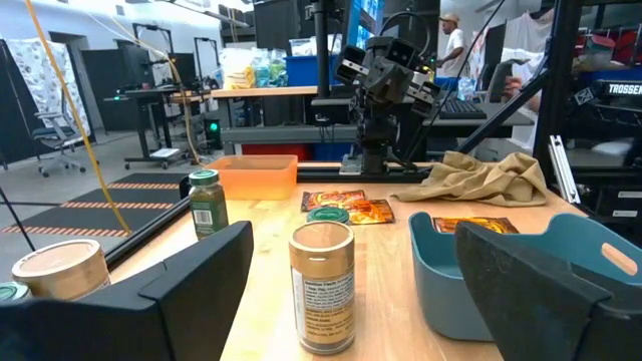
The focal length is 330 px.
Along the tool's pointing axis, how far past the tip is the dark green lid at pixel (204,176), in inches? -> ~14.5 in
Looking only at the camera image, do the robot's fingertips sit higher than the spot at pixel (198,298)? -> yes
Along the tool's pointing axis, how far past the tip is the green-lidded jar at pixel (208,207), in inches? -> ~14.1 in
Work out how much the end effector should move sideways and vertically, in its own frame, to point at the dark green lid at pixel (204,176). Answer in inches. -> 7.6 in to the left, 4.0 in down
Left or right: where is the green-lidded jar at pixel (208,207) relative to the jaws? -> left
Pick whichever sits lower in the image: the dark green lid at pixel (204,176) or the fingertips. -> the fingertips
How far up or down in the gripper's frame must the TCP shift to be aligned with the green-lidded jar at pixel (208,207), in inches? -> 5.9 in down
